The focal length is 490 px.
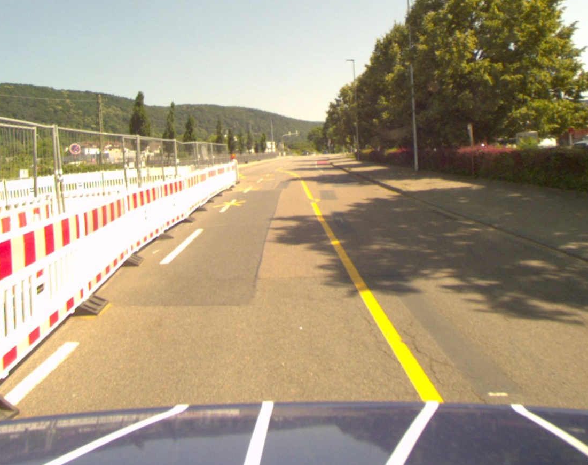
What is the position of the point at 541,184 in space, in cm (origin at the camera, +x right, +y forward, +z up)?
(693, 1405, 141)

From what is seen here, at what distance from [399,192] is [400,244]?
824 cm

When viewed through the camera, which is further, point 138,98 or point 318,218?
point 138,98

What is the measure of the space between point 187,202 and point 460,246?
6.21 meters

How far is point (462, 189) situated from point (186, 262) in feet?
37.7

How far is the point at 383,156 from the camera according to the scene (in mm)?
35586

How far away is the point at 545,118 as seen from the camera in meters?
20.2

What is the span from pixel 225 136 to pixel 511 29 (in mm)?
43916

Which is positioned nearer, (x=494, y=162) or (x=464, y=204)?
(x=464, y=204)

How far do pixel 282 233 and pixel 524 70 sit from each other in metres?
16.1

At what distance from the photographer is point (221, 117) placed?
197ft

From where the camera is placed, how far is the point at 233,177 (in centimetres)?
2212

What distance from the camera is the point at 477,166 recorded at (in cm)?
1822

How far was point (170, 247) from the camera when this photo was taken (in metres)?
9.01

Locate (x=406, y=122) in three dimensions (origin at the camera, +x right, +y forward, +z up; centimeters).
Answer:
(610, 2639, 610)

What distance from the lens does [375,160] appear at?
39.3 m

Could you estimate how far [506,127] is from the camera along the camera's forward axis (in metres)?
21.1

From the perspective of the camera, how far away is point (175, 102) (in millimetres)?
39434

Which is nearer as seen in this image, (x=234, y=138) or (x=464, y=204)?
(x=464, y=204)

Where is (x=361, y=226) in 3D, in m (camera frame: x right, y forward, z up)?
(1.41, 10.51, 0.17)

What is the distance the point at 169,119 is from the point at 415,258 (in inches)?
1396

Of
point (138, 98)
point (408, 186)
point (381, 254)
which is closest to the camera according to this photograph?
point (381, 254)

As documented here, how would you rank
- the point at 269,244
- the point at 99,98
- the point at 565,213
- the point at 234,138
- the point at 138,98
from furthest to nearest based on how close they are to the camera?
the point at 234,138 > the point at 99,98 > the point at 138,98 > the point at 565,213 > the point at 269,244
